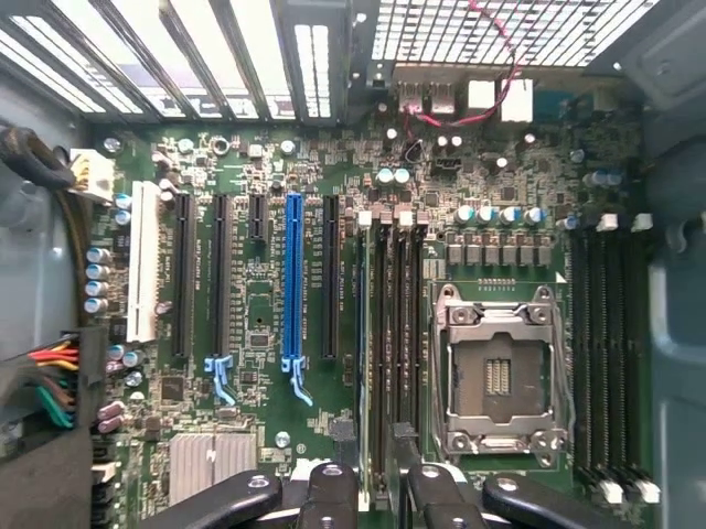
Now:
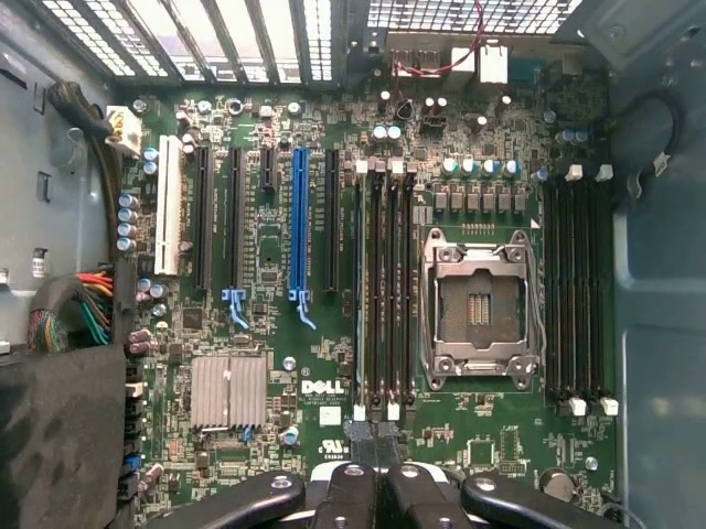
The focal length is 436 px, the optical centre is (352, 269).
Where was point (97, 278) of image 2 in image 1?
[57, 353]
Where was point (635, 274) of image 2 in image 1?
[676, 338]
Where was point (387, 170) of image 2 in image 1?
[394, 219]
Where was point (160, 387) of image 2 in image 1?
[135, 467]
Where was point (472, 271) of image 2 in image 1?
[491, 335]
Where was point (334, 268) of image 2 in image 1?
[334, 331]
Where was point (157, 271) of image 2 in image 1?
[129, 338]
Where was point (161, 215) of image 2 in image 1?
[135, 273]
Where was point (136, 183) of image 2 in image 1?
[108, 233]
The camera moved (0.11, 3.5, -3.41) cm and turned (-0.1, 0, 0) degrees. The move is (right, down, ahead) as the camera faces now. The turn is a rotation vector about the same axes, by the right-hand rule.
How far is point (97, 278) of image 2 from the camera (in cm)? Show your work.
Match in image 1: (57, 353)
Lens distortion: small
Without the rotation = (57, 353) rotated by (0.1, 0, 0) degrees = (57, 352)
Disparity in y = 352 - 278 = 74 px
Pixels from centre = 352 - 269 = 83 px
Depth = (focal length × move down - pixels from centre × move ahead) / disparity = (436 × 3.5 - 83 × (-3.41)) / 74 = (1526 - (-283.03)) / 74 = 1809.03 / 74 = 24.4 cm
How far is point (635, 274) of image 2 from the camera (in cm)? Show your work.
Match in image 1: (676, 338)
Lens distortion: small
Without the rotation = (676, 338) rotated by (0.1, 0, 0) degrees = (676, 337)
Disparity in y = 337 - 274 = 63 px
Pixels from centre = 337 - 269 = 68 px
Depth = (focal length × move down - pixels from centre × move ahead) / disparity = (436 × 3.5 - 68 × (-3.41)) / 63 = (1526 - (-231.88)) / 63 = 1757.88 / 63 = 27.9 cm
